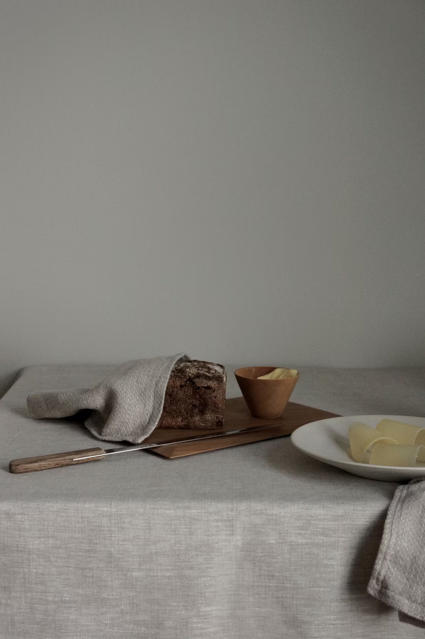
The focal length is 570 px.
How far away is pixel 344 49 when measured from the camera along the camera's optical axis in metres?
1.60

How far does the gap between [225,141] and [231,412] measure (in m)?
0.90

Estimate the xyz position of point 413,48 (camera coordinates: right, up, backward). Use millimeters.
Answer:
(567, 763, -1604)

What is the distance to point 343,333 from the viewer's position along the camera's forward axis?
1.68m

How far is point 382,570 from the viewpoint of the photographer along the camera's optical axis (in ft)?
1.90

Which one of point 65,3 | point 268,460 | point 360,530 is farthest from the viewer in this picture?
point 65,3

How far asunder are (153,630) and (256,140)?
1318mm

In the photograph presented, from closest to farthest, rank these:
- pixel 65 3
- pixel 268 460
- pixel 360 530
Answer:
pixel 360 530 → pixel 268 460 → pixel 65 3

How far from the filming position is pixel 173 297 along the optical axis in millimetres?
1646

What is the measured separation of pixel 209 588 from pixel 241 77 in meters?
1.38

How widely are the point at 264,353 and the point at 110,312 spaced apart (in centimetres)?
47

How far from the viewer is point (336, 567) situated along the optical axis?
0.61 m

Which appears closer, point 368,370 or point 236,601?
point 236,601

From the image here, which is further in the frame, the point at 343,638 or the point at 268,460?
the point at 268,460

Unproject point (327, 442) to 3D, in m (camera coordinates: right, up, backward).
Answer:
(0.15, -0.16, -0.75)

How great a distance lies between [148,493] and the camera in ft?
2.11

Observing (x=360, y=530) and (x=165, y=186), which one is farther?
(x=165, y=186)

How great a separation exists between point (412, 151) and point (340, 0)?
46 centimetres

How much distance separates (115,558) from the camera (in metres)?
0.61

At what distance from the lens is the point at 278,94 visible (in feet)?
5.26

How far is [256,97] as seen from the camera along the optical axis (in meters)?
1.60

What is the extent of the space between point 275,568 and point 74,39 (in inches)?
58.2

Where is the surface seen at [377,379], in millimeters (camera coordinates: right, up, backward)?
(426, -154, -1468)
